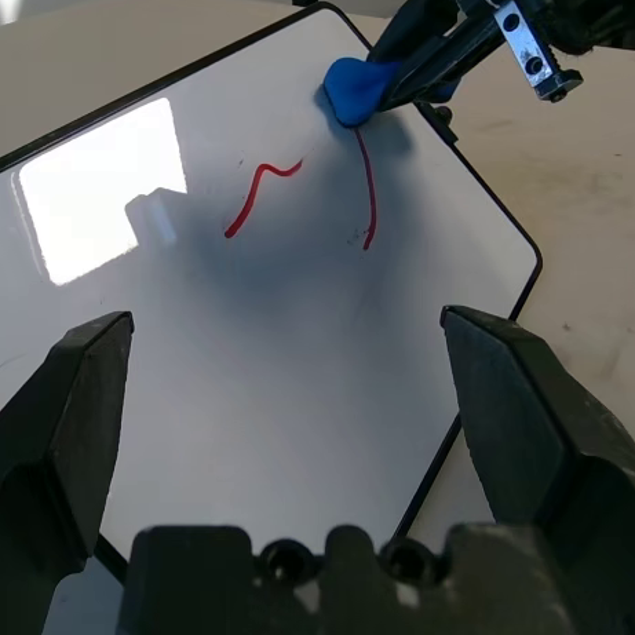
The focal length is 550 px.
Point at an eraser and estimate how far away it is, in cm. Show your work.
Pixel: (356, 88)
Opposite edges: (326, 72), (381, 98)
Size in the image = sqrt((381 - 326)^2 + (98 - 72)^2) = 61 px
Physical size ≈ 3.3 cm
Depth = focal length * physical size / size in the image = 550 * 3.3 / 61 = 29.8 cm
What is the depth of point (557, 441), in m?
0.077
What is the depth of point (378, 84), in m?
0.290
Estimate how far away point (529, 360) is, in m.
0.092
